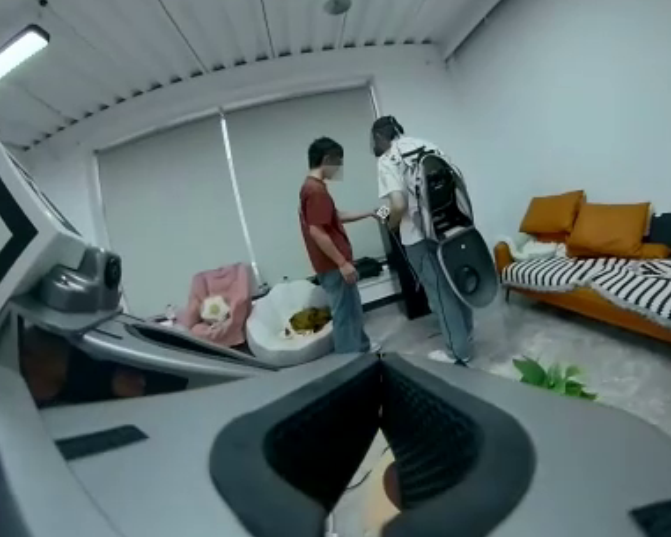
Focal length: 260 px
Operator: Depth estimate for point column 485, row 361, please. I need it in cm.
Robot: 150 cm
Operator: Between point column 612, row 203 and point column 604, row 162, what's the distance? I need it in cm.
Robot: 30 cm
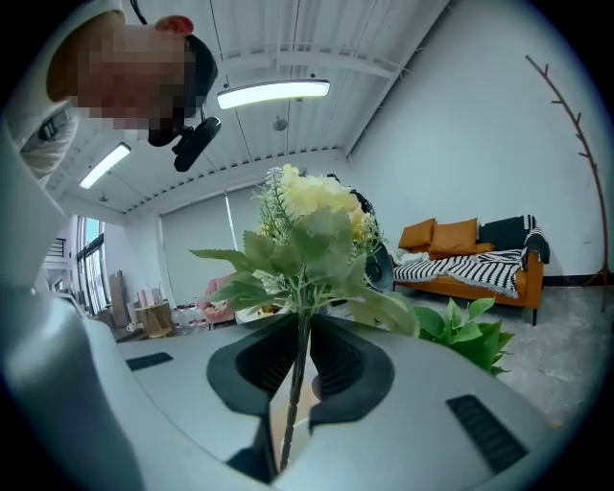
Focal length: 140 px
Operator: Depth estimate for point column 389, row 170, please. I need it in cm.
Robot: 197 cm
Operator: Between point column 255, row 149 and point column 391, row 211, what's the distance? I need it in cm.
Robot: 262 cm
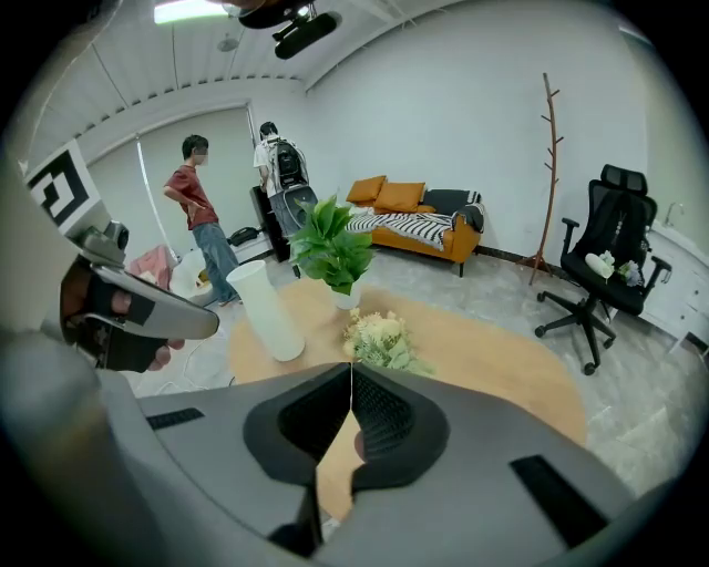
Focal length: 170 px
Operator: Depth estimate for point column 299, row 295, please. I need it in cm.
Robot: 62 cm
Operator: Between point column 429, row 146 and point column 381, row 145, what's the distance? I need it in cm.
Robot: 63 cm
